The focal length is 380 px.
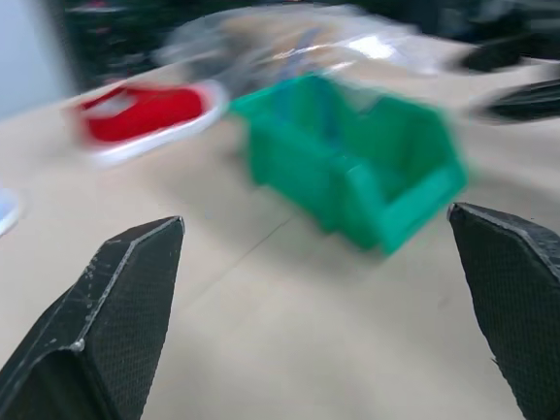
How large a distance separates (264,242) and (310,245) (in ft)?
0.118

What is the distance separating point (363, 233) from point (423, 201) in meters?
0.051

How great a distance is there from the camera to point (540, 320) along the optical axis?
0.065 meters

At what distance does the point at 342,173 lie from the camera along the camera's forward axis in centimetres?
27.2

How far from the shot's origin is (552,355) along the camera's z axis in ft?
0.205

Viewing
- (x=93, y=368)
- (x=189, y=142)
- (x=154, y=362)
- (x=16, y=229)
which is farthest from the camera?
(x=189, y=142)

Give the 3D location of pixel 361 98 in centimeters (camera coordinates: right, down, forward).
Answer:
(7.8, -10.6, 36.2)

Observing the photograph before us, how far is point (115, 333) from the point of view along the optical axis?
6.3 centimetres

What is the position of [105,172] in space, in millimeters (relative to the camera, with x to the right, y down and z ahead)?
(-184, -40, 402)

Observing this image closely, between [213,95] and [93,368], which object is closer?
[93,368]

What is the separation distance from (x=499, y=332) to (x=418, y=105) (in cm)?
28.1

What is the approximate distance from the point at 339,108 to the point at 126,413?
1.175 ft

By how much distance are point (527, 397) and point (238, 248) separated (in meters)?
0.241

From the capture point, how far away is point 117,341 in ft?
0.209

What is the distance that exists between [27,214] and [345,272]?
0.288 m

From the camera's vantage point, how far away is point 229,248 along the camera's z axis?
0.976ft

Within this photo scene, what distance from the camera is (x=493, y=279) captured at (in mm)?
79

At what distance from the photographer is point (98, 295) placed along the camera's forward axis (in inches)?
2.43

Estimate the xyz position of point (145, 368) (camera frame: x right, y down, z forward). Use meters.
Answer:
(-0.026, 0.030, 0.073)

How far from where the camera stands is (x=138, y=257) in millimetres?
72

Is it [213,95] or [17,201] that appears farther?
[213,95]

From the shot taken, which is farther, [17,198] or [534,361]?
[17,198]

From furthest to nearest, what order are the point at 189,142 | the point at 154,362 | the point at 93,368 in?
the point at 189,142, the point at 154,362, the point at 93,368
